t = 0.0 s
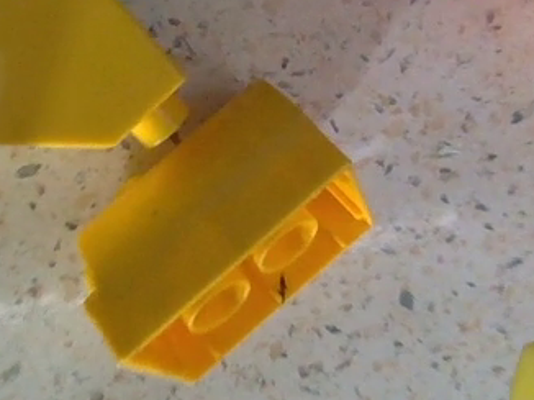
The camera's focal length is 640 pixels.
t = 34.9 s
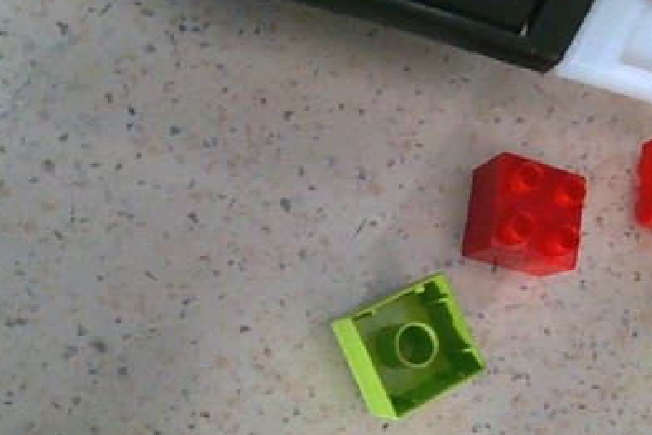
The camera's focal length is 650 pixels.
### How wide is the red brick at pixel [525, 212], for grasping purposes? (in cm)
3.5 centimetres.

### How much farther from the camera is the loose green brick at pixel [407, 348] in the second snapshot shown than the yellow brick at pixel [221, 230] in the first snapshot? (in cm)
8.6 centimetres.

